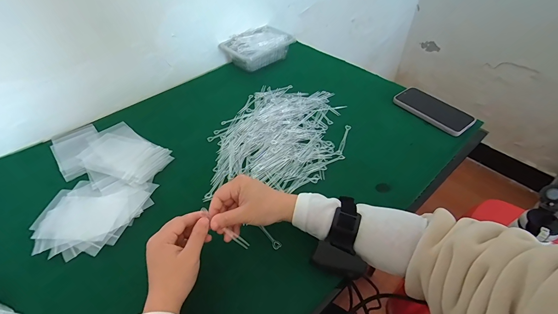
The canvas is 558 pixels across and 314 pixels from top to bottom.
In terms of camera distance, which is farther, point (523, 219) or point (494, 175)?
point (494, 175)

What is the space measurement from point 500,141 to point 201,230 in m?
1.508

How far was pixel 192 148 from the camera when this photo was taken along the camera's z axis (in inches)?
22.31

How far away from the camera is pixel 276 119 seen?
0.603 meters

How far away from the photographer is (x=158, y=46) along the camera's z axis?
25.82 inches

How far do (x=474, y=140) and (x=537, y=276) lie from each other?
1.215ft

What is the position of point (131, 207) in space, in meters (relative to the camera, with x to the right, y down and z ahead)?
(-0.240, 0.082, 0.464)

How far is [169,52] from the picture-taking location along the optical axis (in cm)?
66.9

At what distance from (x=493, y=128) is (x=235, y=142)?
4.595 ft

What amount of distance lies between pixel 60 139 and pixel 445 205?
1438 millimetres

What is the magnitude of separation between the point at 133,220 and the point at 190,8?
517mm

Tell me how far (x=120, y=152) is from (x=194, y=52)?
1.010 ft

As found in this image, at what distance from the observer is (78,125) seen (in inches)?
25.33

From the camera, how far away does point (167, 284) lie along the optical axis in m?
0.329

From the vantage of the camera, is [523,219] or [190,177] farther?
[523,219]

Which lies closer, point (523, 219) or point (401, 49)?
point (523, 219)

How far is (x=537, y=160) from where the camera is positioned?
126.8 centimetres

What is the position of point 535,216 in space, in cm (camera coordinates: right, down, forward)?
(54.2, 12.6, 60.2)

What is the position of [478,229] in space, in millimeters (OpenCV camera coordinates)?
(229, 82, 327)

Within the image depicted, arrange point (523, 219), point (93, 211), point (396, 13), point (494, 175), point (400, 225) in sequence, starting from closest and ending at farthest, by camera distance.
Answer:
point (400, 225)
point (93, 211)
point (523, 219)
point (396, 13)
point (494, 175)

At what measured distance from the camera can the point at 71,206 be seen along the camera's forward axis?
47.2 cm

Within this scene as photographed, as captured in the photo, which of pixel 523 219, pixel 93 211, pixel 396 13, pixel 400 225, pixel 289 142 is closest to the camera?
pixel 400 225

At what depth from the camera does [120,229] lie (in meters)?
0.438
